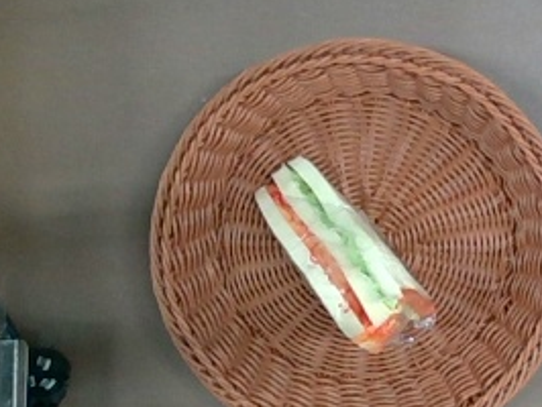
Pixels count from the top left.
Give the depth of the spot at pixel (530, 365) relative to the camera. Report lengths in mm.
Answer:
534
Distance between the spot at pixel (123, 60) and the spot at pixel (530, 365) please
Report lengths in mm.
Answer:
370
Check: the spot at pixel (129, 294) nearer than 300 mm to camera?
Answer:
No.
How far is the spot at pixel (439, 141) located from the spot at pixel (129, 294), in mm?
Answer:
265
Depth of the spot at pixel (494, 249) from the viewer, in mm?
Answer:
565
